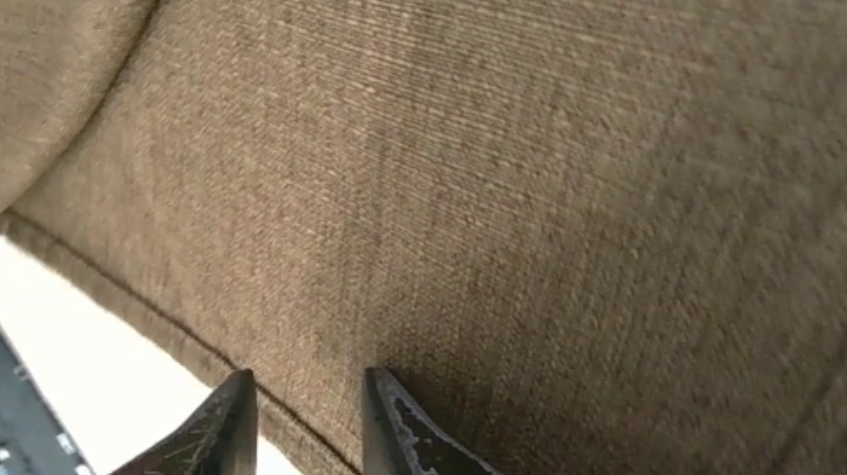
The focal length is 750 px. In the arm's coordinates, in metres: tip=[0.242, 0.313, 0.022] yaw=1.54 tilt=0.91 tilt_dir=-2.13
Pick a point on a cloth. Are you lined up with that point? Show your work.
Cloth: pixel (571, 137)
Going straight down, the gripper lands at: (342, 369)
Offset right in the picture: about 0.045 m
Offset up in the picture: about 0.059 m
Picture right, in the arm's axes = (cos(yaw), sin(yaw)) = (cos(1.54), sin(1.54)) = (0.031, 1.000)
Picture up, in the arm's axes = (-sin(yaw), cos(yaw)) = (-1.000, 0.031)
Move = offset right * picture right + offset up * picture up = 0.045 * (0.031, 1.000) + 0.059 * (-1.000, 0.031) = (-0.058, 0.047) m
Target = tip + move = (0.242, 0.313) + (-0.058, 0.047) = (0.184, 0.360) m
Distance to move = sqrt((-0.058)^2 + 0.047^2) = 0.075 m
Lined up (within 0.02 m)? 0.075 >= 0.02, so no
